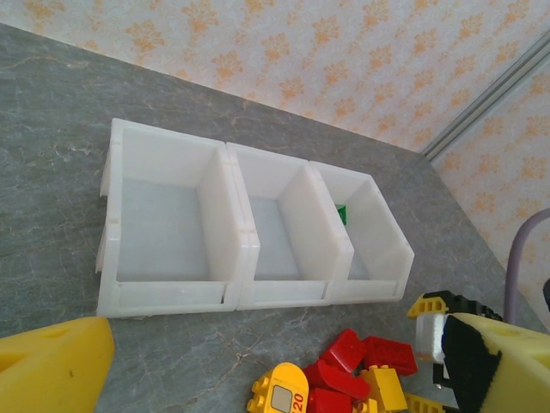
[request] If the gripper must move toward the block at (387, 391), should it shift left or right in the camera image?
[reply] right
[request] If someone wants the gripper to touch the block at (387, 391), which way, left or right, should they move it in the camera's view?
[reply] right
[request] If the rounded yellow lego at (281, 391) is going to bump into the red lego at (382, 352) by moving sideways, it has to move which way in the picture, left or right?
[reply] right
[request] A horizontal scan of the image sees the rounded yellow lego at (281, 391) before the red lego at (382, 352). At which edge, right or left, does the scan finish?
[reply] right
